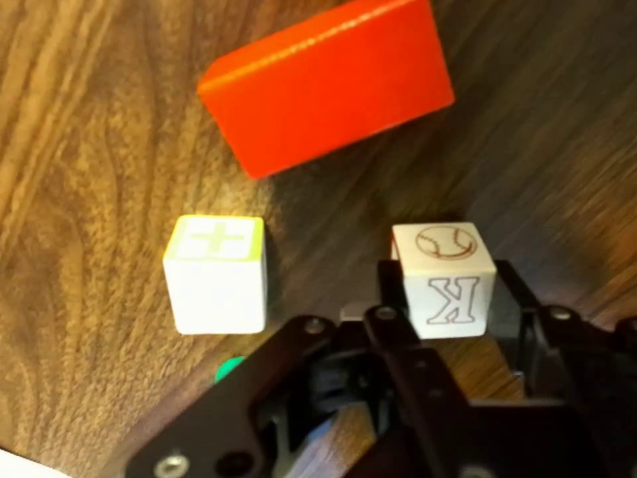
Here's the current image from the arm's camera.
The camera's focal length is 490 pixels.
depth to the orange block at (332, 92) ... 0.122 m
the wooden block at (446, 288) vs point (201, 408) closest ... Point (201, 408)
range offset point (26, 371) behind point (290, 156) ... 0.086 m
closer one (point (15, 127), point (271, 314)) ... Point (15, 127)
depth at point (599, 250) ... 0.189 m
spatial distance the wooden block at (446, 288) to point (15, 127) ... 0.143 m
distance from camera to point (402, 301) ... 0.136 m
